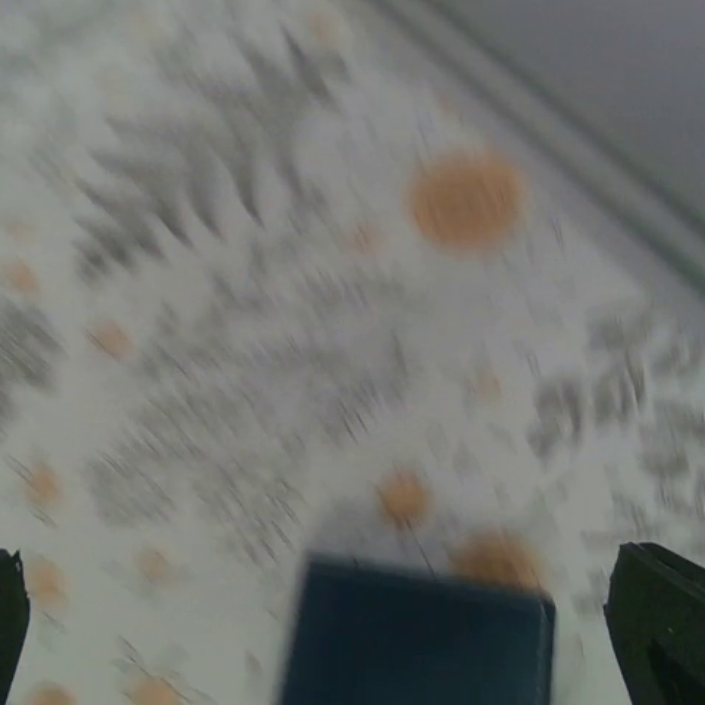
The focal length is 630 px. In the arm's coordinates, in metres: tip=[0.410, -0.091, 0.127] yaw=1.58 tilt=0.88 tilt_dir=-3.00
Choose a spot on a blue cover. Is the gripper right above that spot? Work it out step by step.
Blue cover: at (409, 639)
Going straight down, the gripper lands at: (385, 612)
Gap right in the picture ≈ 0.007 m
Gap up in the picture ≈ -0.008 m
Picture right, in the arm's axes = (cos(yaw), sin(yaw)) = (cos(1.58), sin(1.58)) = (-0.009, 1.000)
Picture up, in the arm's axes = (-sin(yaw), cos(yaw)) = (-1.000, -0.009)
Move = gap right * picture right + gap up * picture up = 0.007 * (-0.009, 1.000) + (-0.008) * (-1.000, -0.009) = (0.008, 0.007) m
Goal = tip + move = (0.410, -0.091) + (0.008, 0.007) = (0.418, -0.084) m
Length of the move = sqrt(0.008^2 + 0.007^2) = 0.011 m
Lined up (within 0.02 m)? 0.011 < 0.02, so yes
